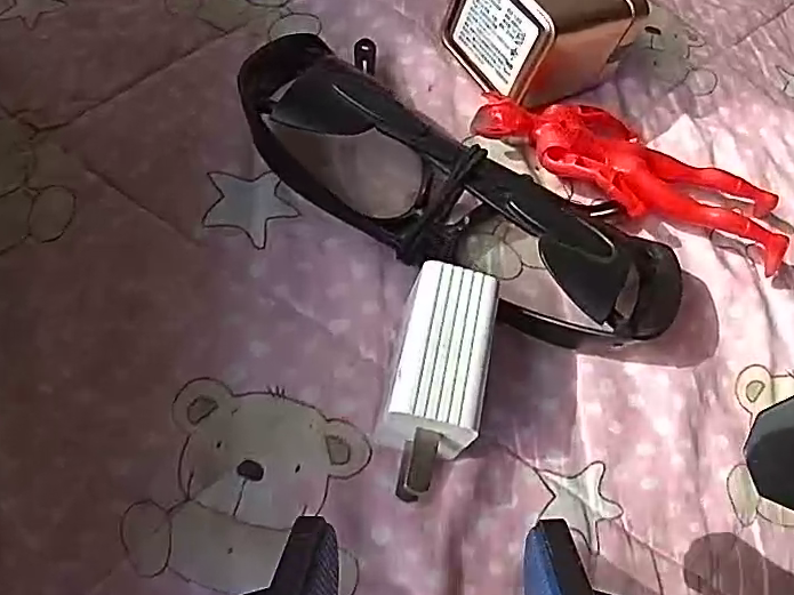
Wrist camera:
Turn the image upside down: which of the gold cube at (536,13) or the white charger plug would now appear lower?
the gold cube
To hide the gold cube at (536,13), which half of the photo should you cover, the right or left?
right
